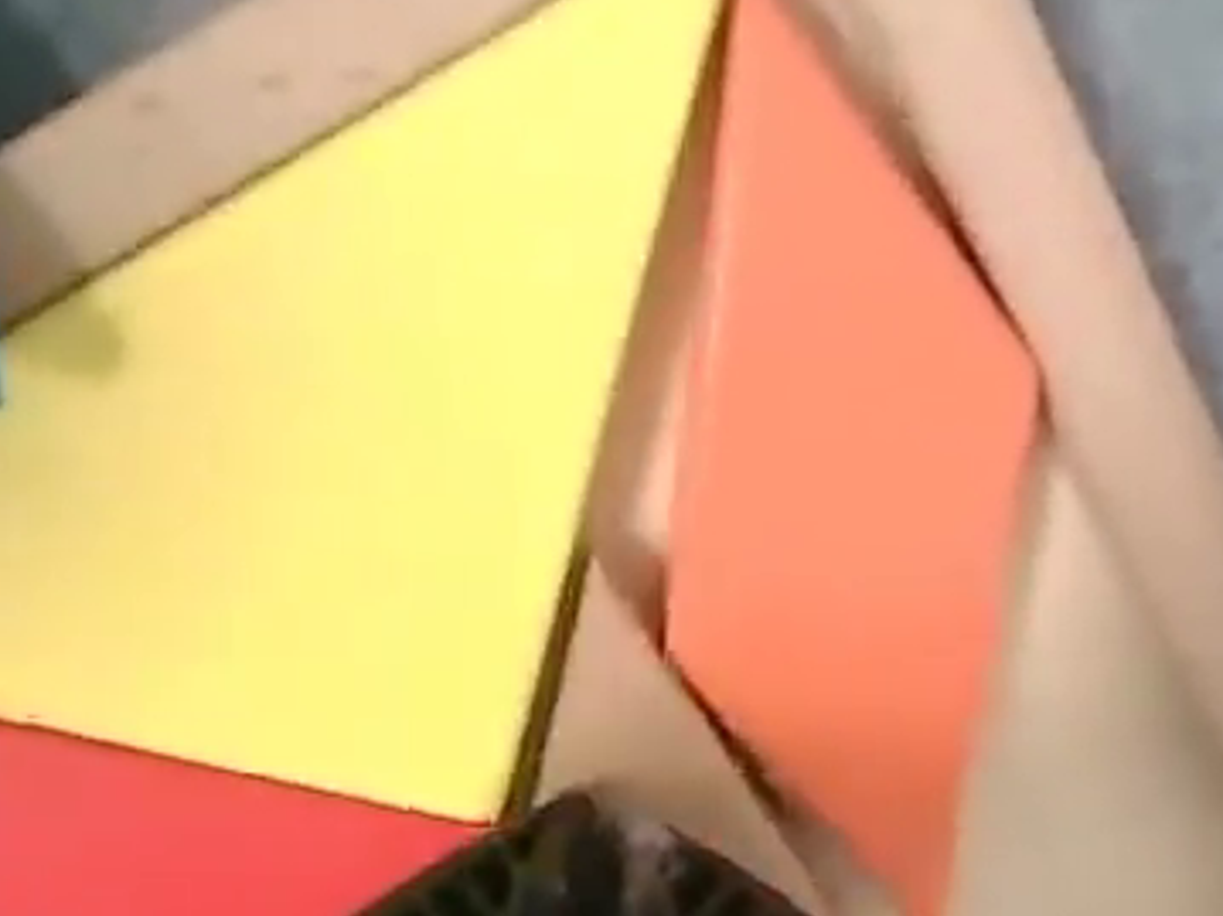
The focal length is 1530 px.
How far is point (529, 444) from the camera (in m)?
0.111
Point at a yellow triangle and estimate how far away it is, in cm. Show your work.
Pixel: (253, 532)
Opposite edges: (151, 251), (493, 812)
Size in the image = sqrt((493 - 151)^2 + (812 - 251)^2) = 657 px
Physical size ≈ 4.8 cm
Distance = focal length * physical size / size in the image = 1530 * 4.8 / 657 = 11.2 cm
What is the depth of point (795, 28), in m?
0.105
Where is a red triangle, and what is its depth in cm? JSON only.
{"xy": [56, 897], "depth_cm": 12.0}
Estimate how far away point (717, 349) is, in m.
0.110
